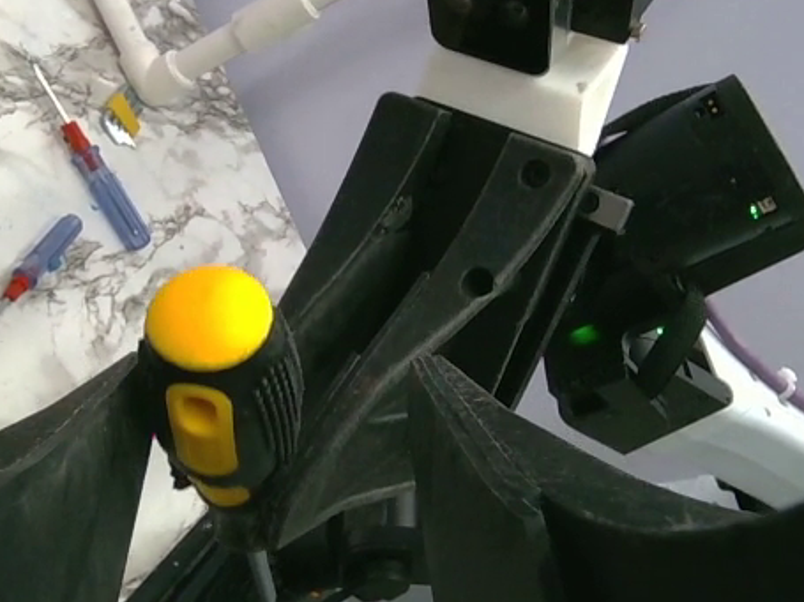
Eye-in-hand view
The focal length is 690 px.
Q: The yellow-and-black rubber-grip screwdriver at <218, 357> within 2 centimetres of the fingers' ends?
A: No
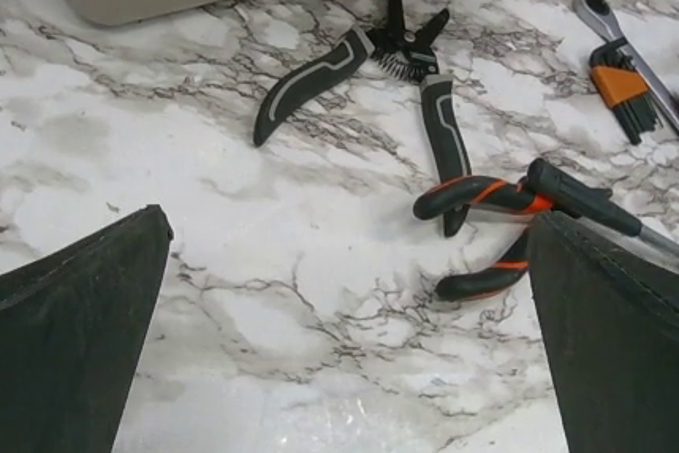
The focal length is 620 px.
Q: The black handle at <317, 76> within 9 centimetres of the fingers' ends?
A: No
